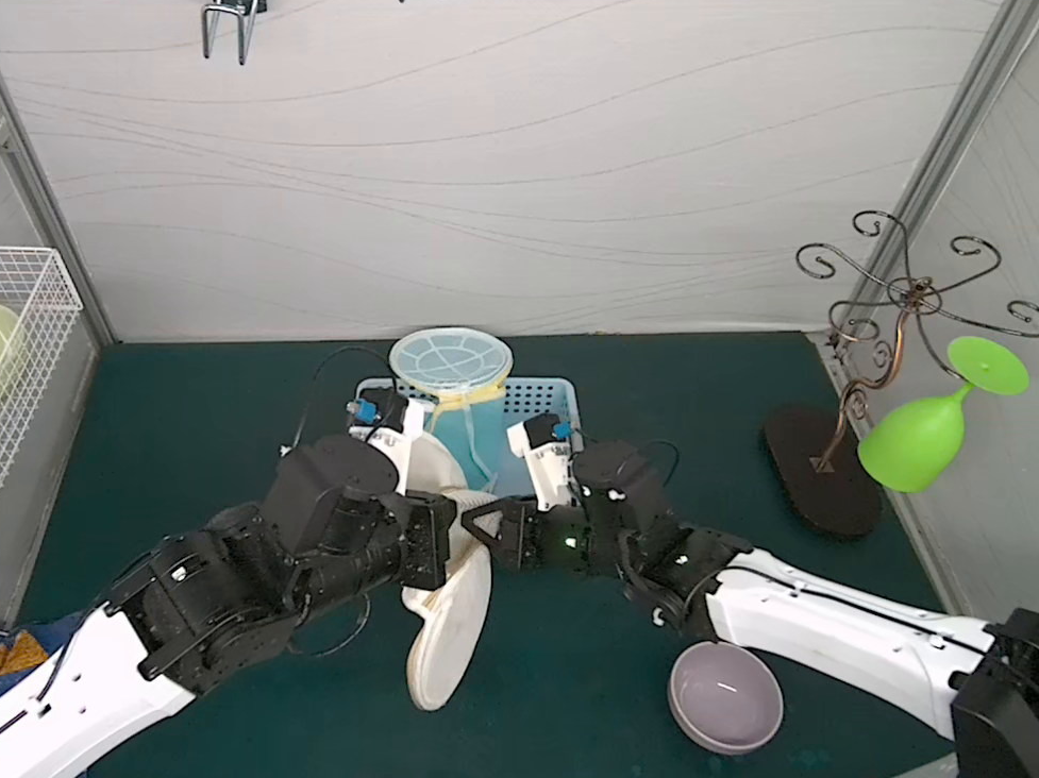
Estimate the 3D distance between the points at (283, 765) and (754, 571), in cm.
55.0
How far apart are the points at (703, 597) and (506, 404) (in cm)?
53.2
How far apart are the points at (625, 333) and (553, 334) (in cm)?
12.3
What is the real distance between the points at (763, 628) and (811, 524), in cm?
51.1
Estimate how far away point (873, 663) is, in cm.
49.7
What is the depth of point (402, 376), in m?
1.057
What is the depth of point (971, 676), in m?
0.456
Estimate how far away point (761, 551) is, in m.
0.610
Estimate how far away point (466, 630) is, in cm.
74.4
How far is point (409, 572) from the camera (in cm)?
57.2
